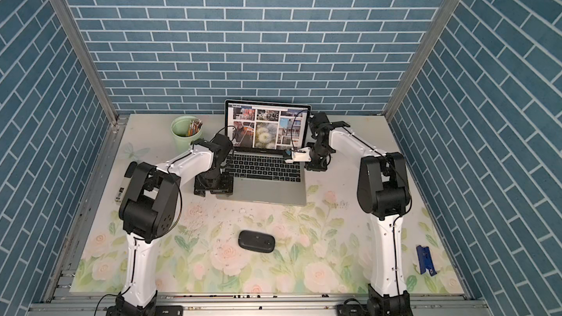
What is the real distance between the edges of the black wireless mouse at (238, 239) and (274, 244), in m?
0.112
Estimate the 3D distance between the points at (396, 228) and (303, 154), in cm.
39.1
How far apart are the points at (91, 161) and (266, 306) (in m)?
0.803
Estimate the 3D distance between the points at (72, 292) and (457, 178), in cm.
117.3
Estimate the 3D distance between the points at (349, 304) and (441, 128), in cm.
62.8
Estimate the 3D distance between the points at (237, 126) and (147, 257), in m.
0.579
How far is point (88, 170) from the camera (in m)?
1.088
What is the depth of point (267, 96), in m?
1.192
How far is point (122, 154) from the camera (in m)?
1.107
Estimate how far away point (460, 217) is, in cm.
86.3
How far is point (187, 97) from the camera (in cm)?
119.7
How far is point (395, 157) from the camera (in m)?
0.633
